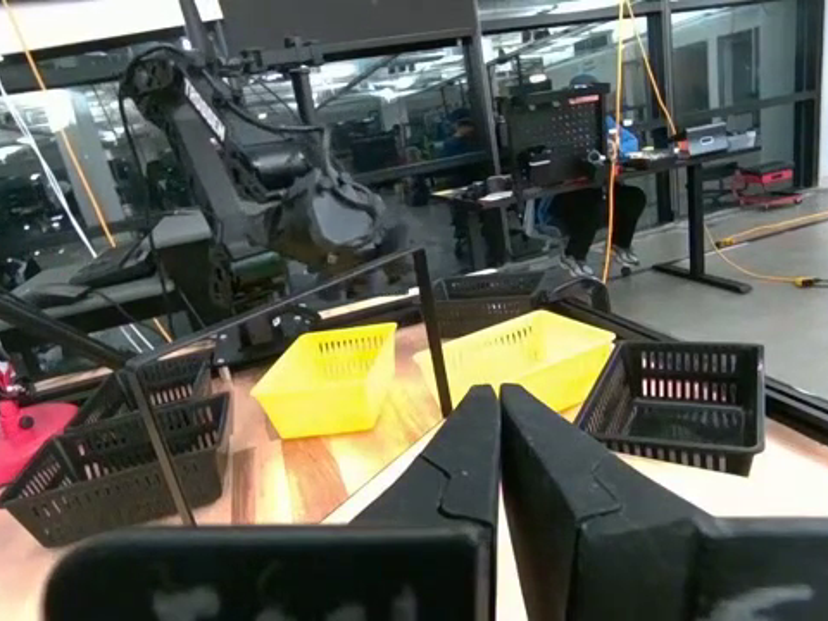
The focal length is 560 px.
distance camera to the black basket near <675, 404> ... 0.475 m
sideways offset of the black basket near <675, 404> from fingertips ... right by 0.182 m
